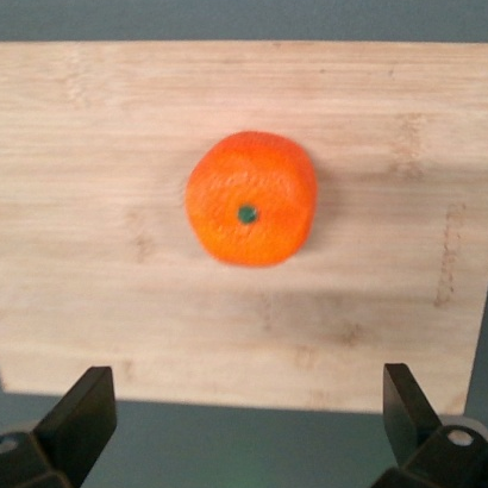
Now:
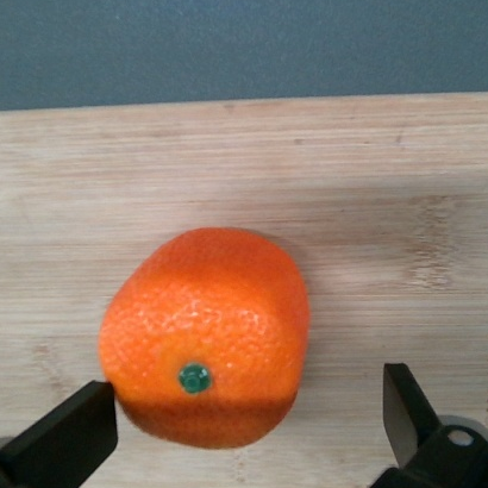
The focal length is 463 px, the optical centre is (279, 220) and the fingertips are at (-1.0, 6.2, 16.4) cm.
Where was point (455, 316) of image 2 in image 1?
[422, 200]
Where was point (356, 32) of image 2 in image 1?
out of view
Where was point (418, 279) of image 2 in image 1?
[398, 172]
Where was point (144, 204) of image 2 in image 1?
[213, 111]
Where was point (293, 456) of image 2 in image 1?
[304, 300]
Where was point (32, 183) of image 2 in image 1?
[136, 93]
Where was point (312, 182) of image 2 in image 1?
[330, 100]
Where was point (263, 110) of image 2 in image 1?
[300, 47]
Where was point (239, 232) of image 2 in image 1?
[279, 132]
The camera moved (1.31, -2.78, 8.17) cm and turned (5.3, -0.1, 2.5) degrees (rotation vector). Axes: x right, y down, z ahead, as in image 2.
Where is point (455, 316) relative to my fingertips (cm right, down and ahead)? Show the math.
Same point in image 1: (422, 200)
Lens distortion: small
Corrected for the turn = (422, 200) rotated by (-5.3, 0.1, -2.5) degrees = (423, 237)
Disparity in y = 237 - 316 = -79 px
Pixels from centre = 237 - 220 = 17 px
Depth = (focal length * move down - pixels from centre * move ahead) / disparity = (463 * (-2.78) - 17 * 8.17) / (-79) = (-1287.14 - 138.89) / (-79) = -1426.03 / (-79) = 18.1 cm
Right of the camera = (x - centre x) * depth / focal length = (455 - 279) * 18.1 / 463 = 6.9 cm
Down from the camera = (y - centre y) * depth / focal length = (316 - 220) * 18.1 / 463 = 3.8 cm
From the fingertips = (right, down, depth) - fingertips = (6.9, 3.8, 18.1) - (-1.0, 6.2, 16.4) = (7.9, -2.4, 1.7) cm
Between the fingers? no
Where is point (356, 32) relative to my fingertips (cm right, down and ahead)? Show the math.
Same point in image 1: out of view, so can't triangulate
Depth ≈ 16.5 cm
Right of the camera = (x - centre x) * depth / focal length = (356 - 279) * 16.5 / 463 = 2.7 cm
Down from the camera = (y - centre y) * depth / focal length = (32 - 220) * 16.5 / 463 = -6.7 cm
From the fingertips = (right, down, depth) - fingertips = (2.7, -6.7, 16.5) - (-1.0, 6.2, 16.4) = (3.7, -12.9, 0.1) cm
Between the fingers? no
